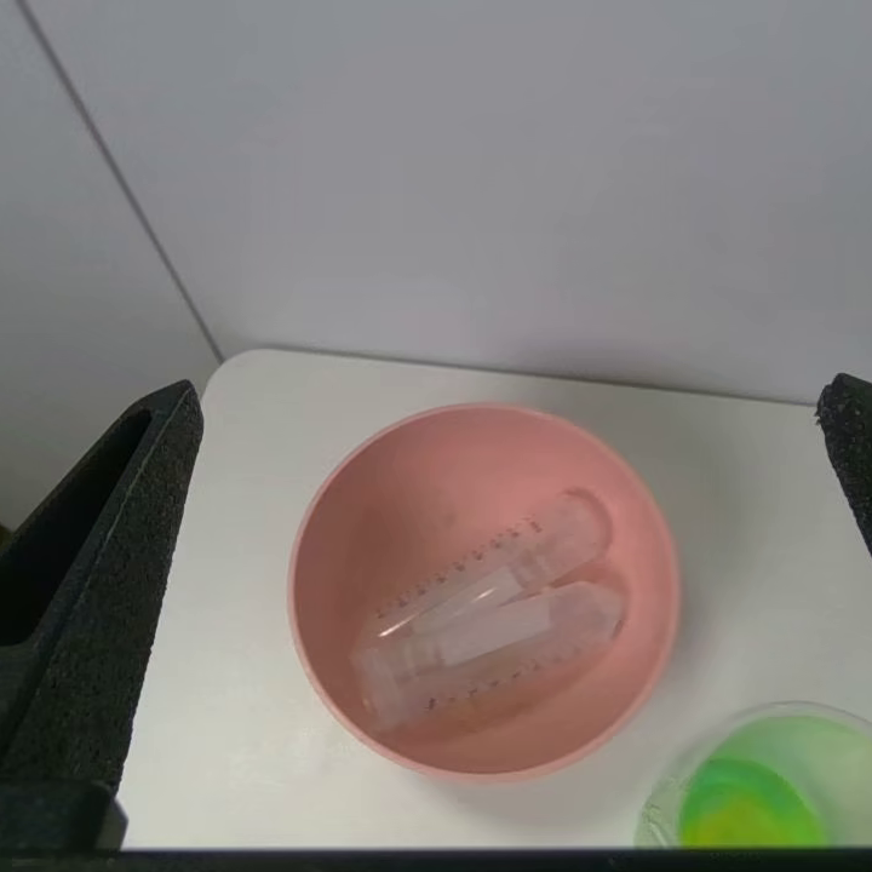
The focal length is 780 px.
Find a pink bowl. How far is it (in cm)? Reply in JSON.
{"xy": [409, 483], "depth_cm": 35.5}
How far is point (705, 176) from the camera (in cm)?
28.9
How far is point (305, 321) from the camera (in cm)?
41.7
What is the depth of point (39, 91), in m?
0.299
